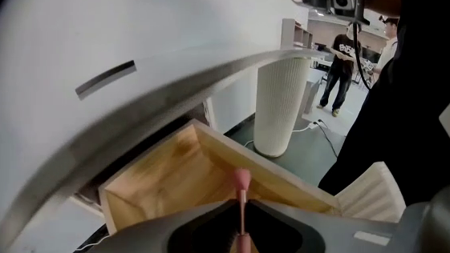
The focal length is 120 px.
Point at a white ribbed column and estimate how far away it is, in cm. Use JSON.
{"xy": [282, 81], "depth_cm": 53.9}
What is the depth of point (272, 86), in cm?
58.8
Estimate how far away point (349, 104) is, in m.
2.18
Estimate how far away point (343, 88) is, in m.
1.62
